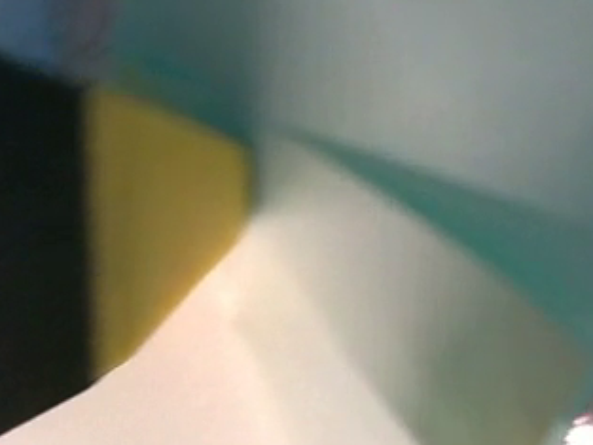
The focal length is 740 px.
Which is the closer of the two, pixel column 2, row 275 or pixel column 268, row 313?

Pixel column 2, row 275

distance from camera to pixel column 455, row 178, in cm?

10.5 centimetres

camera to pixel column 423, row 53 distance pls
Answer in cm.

10.3 centimetres

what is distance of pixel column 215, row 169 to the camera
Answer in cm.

10.8 centimetres

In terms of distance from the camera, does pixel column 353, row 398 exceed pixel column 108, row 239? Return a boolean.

True

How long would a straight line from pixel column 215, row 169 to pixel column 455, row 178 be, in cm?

3.4 centimetres

